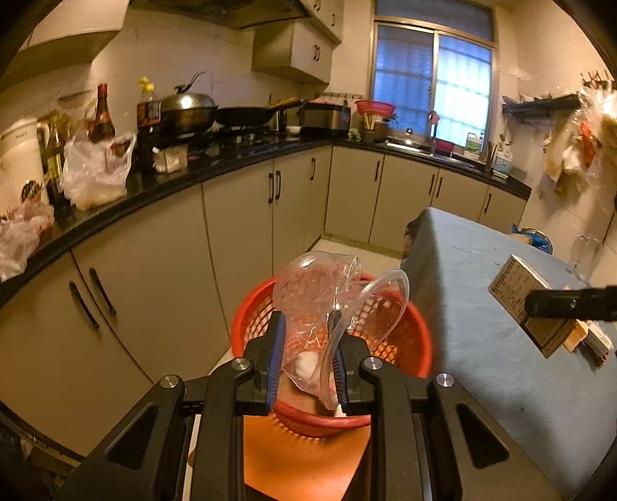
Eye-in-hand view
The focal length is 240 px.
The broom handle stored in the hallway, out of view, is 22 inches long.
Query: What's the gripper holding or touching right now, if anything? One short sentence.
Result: It's holding a clear, crumpled piece of plastic.
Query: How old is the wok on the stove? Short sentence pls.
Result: I can't tell the wok's age from a photo.
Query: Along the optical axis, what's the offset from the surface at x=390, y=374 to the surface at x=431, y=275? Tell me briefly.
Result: The surface at x=431, y=275 is farther by 297 mm.
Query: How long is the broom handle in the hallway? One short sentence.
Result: The broom handle is 22 inches long.
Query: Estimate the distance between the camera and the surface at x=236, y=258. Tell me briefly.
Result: The surface at x=236, y=258 sits about 859 mm away.
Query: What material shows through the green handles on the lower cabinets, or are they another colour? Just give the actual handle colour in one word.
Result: Black
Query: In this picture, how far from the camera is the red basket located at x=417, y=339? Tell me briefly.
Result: The red basket located at x=417, y=339 sits about 229 mm away.
